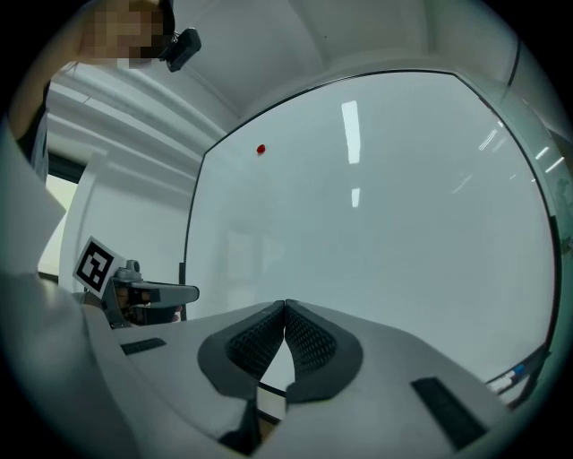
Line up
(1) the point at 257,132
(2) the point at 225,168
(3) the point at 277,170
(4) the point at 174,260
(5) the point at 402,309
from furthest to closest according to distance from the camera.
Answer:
(4) the point at 174,260 → (2) the point at 225,168 → (1) the point at 257,132 → (3) the point at 277,170 → (5) the point at 402,309

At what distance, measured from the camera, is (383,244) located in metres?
0.187

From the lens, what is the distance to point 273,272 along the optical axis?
0.272 m

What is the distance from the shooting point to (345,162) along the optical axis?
24.5cm

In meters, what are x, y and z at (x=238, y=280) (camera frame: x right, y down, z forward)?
(-0.114, 0.122, 0.314)

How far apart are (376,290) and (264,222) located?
25.6 cm

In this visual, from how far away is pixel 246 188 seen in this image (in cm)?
36.9

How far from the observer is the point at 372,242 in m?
0.196

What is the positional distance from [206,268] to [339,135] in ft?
1.723

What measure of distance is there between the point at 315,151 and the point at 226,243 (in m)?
0.331

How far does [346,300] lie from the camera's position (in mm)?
195

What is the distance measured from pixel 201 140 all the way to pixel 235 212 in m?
0.913

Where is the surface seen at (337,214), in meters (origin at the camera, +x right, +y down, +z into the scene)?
(0.094, -0.029, 0.234)

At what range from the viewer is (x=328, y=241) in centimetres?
23.2

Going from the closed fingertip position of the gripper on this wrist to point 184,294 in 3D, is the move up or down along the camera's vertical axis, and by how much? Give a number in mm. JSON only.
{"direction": "down", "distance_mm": 37}

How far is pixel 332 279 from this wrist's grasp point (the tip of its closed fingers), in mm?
142

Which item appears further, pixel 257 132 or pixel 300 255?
pixel 257 132

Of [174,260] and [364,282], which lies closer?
[364,282]

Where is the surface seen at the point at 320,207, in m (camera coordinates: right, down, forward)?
(0.069, -0.044, 0.252)

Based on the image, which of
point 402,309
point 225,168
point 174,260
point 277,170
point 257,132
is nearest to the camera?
point 402,309

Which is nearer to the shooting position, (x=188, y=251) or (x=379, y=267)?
(x=379, y=267)

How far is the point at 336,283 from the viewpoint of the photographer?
0.688 feet

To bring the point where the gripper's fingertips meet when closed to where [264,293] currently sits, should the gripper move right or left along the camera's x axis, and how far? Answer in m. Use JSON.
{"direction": "left", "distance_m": 0.037}

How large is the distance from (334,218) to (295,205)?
0.087 m

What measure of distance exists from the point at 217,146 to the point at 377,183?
0.705 metres

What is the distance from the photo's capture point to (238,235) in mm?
345

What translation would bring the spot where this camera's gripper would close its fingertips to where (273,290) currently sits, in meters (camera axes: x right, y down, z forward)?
(-0.017, 0.068, 0.157)
